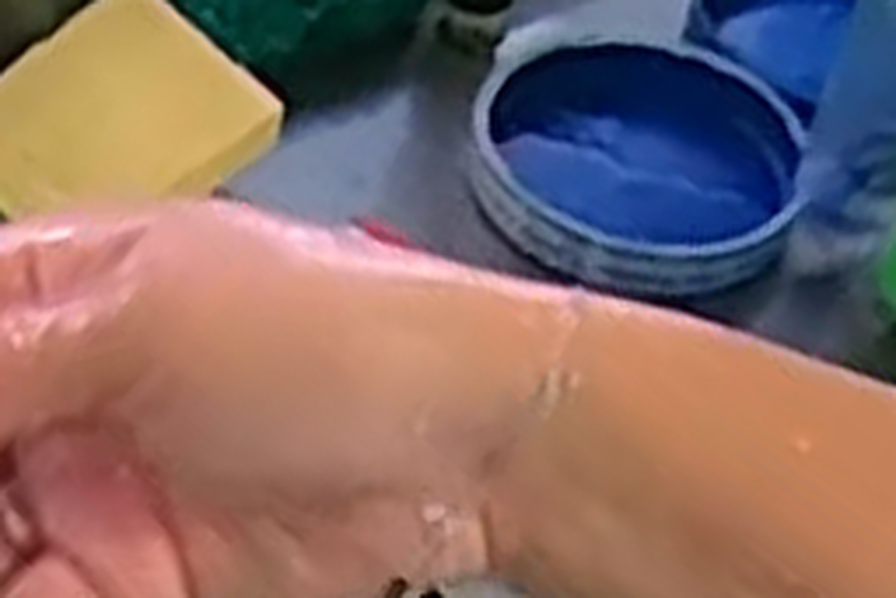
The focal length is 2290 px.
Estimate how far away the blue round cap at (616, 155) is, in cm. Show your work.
Opposite edges: (470, 165), (801, 165)
Actual span ~ 12.1 cm
Apparent span = 801 - 470 = 331 px
Distance = focal length * actual span / apparent span = 2290 * 12.1 / 331 = 83.7 cm
